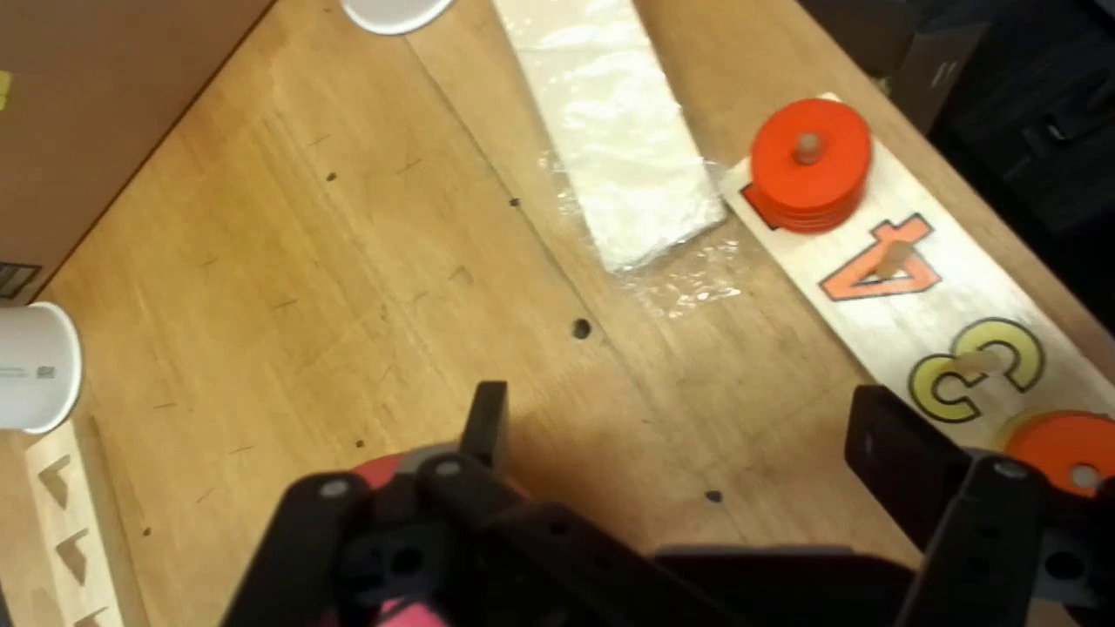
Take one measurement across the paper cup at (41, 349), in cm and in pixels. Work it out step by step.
Actual span ≈ 8.8 cm
Opposite edges: (41, 302), (41, 434)
Apparent span = 434 − 302 = 132 px
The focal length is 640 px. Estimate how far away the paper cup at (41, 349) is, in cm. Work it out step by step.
Depth = focal length × actual span / apparent span = 640 × 8.8 / 132 = 42.7 cm
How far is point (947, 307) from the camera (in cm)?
22.0
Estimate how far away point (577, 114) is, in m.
0.268
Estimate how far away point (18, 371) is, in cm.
40.4
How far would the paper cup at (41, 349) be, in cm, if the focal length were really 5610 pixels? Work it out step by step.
Depth = focal length × actual span / apparent span = 5610 × 8.8 / 132 = 374.0 cm
